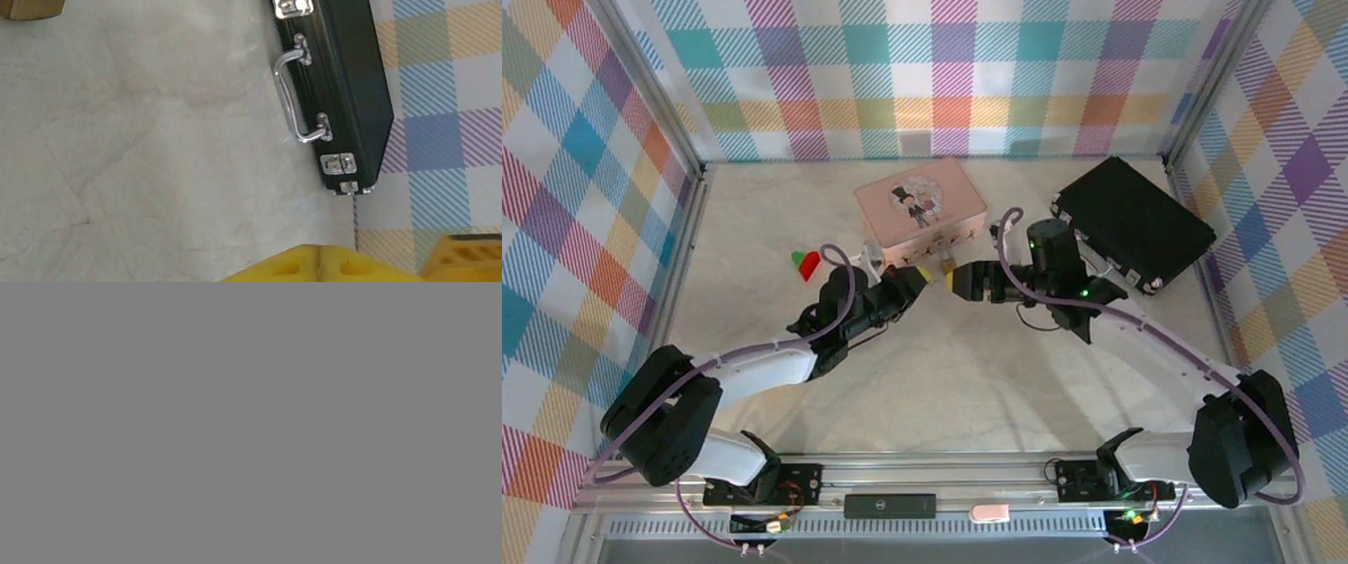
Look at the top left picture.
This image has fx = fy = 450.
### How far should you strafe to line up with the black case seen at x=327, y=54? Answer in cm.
right: 1.4 cm

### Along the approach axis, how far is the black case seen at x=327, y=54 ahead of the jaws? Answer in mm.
386 mm

